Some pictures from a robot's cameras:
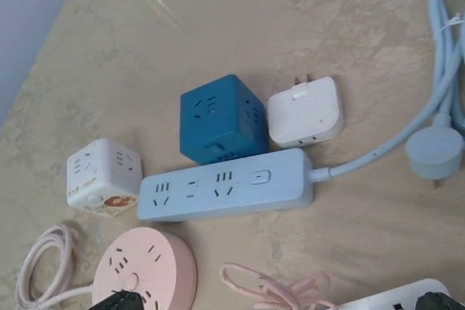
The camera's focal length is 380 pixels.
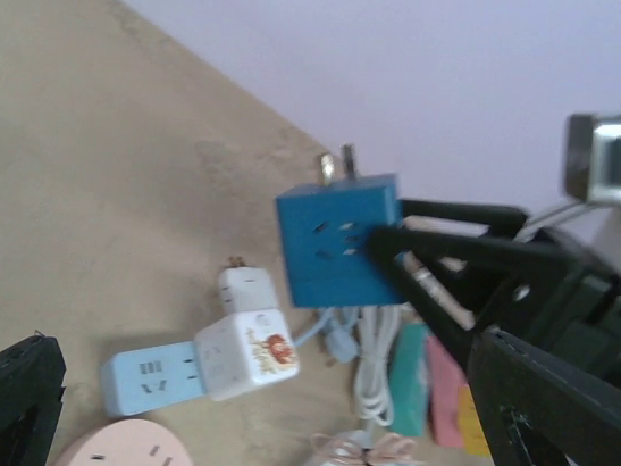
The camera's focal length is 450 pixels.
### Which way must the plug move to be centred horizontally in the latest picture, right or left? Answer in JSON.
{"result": "right"}

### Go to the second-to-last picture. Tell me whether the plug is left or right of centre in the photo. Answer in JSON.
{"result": "right"}

